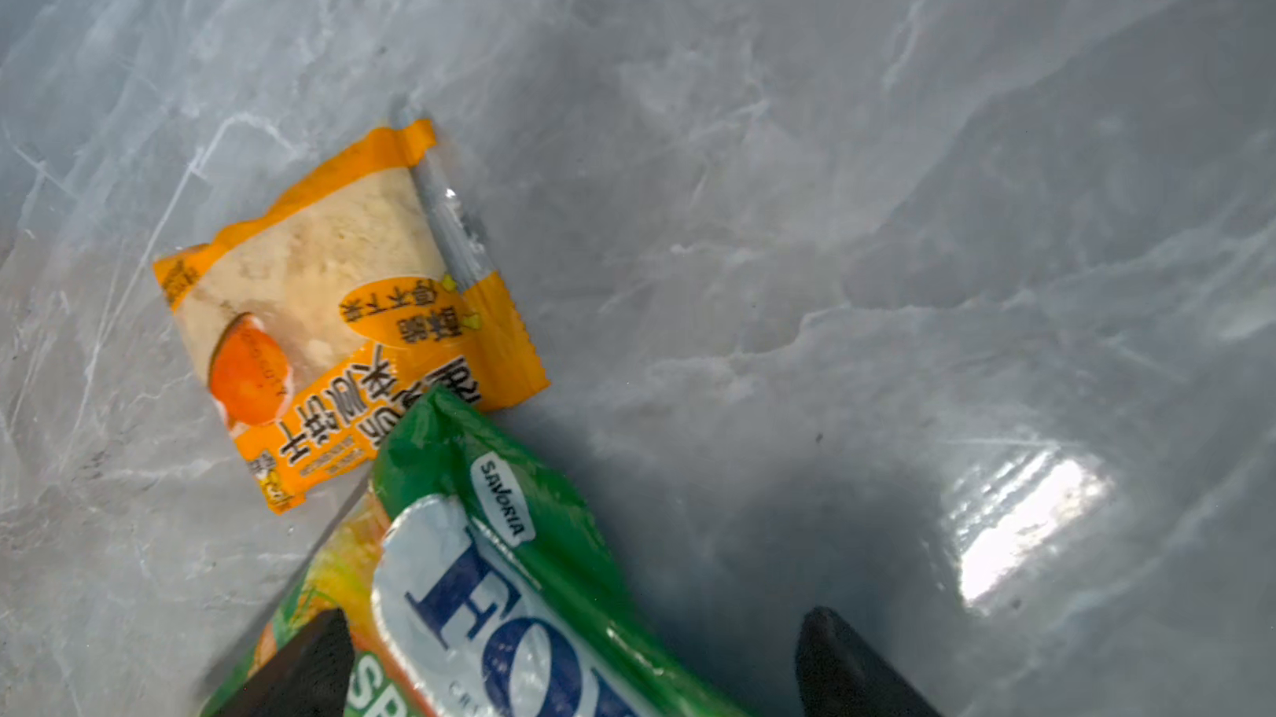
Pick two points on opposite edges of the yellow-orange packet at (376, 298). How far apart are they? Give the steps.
True size ~ 8.3 cm
Opposite edges: (202, 380), (481, 250)
Apparent size = sqrt((481 - 202)**2 + (380 - 250)**2) = 308 px
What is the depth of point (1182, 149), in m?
0.089
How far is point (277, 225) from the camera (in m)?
0.129
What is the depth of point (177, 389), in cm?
18.5
